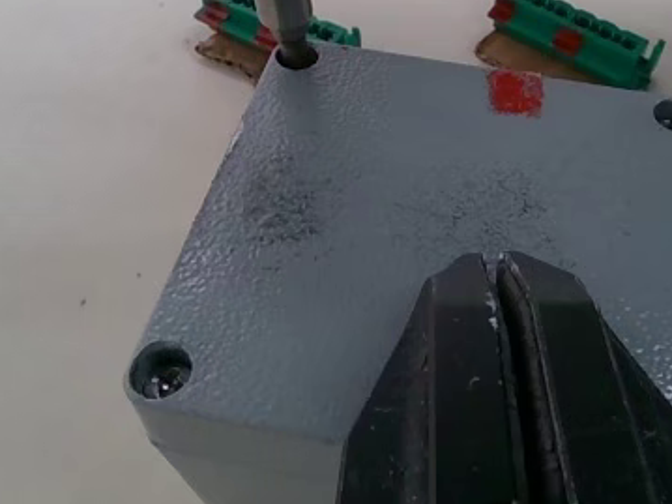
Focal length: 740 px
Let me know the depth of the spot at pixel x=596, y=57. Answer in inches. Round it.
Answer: 7
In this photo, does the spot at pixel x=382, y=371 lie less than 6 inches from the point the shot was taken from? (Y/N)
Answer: Y.
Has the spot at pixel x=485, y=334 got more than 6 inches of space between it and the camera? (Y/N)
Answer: N.
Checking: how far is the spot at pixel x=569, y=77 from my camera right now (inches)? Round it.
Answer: 7
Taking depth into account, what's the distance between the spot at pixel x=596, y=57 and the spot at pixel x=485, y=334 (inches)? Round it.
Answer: 5
